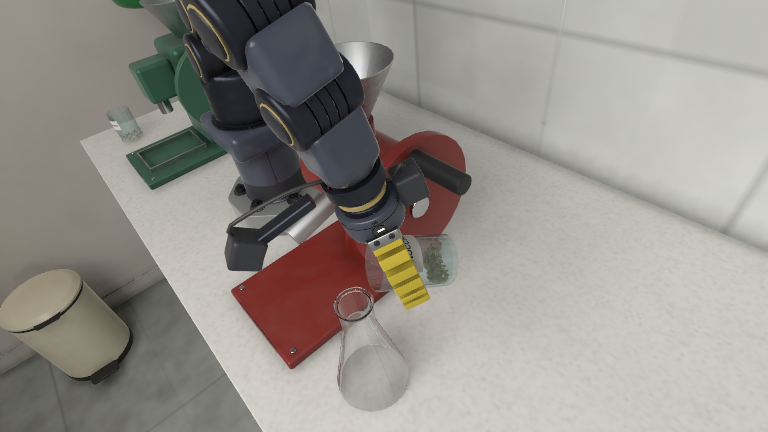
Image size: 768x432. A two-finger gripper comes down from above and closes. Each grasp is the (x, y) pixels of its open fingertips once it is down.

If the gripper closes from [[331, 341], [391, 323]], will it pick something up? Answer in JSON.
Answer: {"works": true}

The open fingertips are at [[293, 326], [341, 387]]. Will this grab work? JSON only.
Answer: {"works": false, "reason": "misses"}

